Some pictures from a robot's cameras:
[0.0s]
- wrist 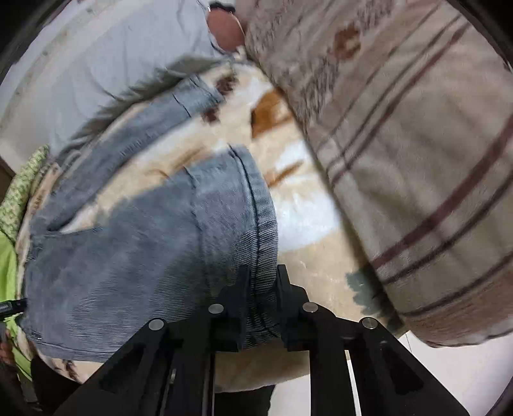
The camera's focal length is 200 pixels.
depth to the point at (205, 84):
34.9 centimetres
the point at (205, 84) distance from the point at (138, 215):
33.6 centimetres
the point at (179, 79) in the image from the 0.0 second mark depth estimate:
39.2 centimetres
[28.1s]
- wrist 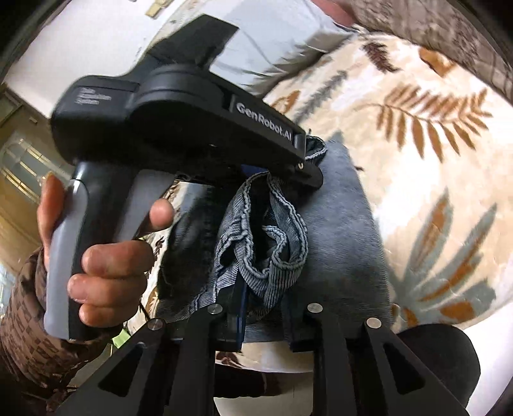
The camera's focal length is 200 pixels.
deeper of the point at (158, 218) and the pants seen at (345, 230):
the pants seen at (345, 230)
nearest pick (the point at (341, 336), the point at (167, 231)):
the point at (341, 336)
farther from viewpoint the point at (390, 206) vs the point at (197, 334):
the point at (390, 206)
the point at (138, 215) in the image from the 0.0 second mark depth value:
18.1 centimetres
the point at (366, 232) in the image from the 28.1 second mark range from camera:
12.6 centimetres
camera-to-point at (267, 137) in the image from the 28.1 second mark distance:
7.4 centimetres
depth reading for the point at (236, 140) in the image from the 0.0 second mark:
23.8 centimetres
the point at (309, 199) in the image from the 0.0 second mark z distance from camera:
17.8 centimetres
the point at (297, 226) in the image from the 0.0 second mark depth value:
17.0 centimetres
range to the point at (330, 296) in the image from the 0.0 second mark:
14.6 centimetres
